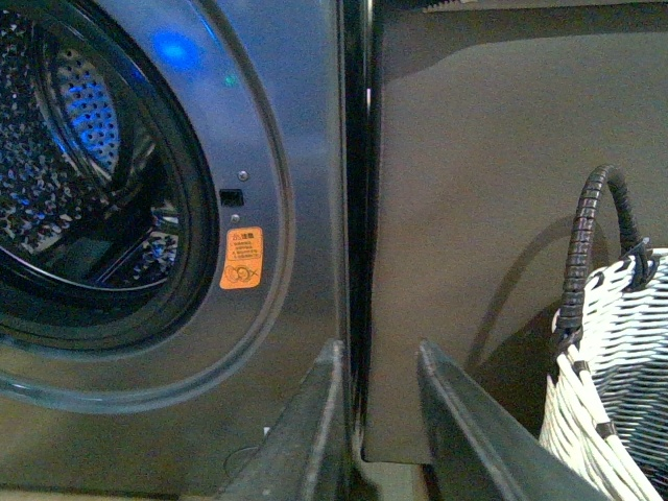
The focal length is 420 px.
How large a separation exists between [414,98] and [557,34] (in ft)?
0.318

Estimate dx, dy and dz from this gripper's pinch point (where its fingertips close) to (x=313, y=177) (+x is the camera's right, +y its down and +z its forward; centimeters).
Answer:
(-2.3, -8.0, 20.9)

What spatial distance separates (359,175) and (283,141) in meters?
0.079

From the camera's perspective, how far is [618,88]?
27.8 cm

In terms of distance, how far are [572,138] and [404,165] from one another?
120 mm

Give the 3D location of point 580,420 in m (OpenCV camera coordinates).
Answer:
(0.115, 0.077, 0.191)

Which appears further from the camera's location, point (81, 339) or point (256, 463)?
point (81, 339)

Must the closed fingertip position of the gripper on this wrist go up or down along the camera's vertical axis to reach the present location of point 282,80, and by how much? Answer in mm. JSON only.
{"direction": "up", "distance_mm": 138}

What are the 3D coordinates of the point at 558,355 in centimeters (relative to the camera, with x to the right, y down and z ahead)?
(12.1, 5.4, 22.2)

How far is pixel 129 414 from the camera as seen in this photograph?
471mm

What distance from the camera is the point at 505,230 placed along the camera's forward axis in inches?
13.22

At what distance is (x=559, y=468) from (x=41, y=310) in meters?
0.537

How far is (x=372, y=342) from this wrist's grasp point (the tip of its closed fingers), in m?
0.323

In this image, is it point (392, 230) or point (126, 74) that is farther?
point (392, 230)

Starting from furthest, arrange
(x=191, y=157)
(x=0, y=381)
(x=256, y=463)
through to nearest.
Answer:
(x=0, y=381)
(x=191, y=157)
(x=256, y=463)

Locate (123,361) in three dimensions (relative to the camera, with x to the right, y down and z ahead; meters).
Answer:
(-0.223, 0.112, 0.437)

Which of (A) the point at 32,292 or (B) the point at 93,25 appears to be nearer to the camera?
(B) the point at 93,25

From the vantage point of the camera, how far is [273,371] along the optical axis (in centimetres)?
41.1

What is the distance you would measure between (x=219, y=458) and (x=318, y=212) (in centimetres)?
34.5

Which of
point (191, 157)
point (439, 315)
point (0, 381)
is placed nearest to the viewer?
point (191, 157)

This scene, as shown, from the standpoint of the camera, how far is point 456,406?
0.075 meters

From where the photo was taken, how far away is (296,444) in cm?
6.7

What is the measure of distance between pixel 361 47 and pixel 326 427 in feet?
0.942

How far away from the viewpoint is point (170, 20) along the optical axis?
263mm

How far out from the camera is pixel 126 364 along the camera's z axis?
0.439m

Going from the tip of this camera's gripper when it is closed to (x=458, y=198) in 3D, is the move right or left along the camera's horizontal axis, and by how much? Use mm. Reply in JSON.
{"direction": "right", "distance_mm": 90}

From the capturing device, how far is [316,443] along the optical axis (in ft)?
0.220
